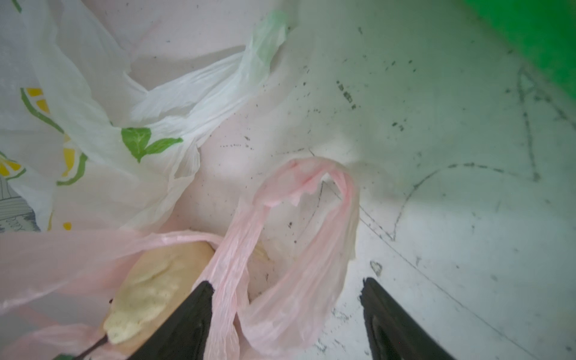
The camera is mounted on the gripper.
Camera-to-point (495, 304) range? About 11.4 cm
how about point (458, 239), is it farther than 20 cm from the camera Nope
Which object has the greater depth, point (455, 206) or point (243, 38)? Point (243, 38)
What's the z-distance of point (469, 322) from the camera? About 12.1 cm
